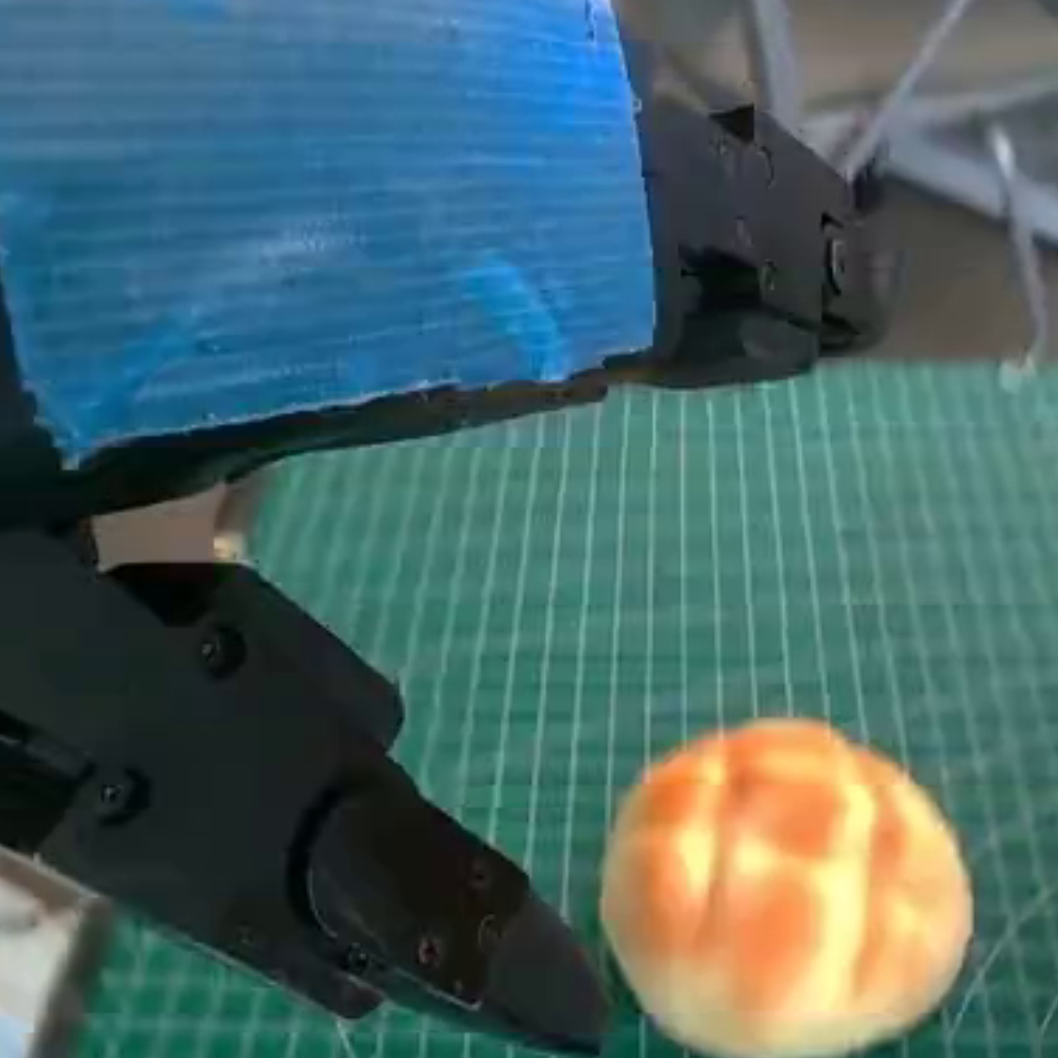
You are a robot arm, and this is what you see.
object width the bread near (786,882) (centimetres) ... 8
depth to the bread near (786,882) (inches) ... 9
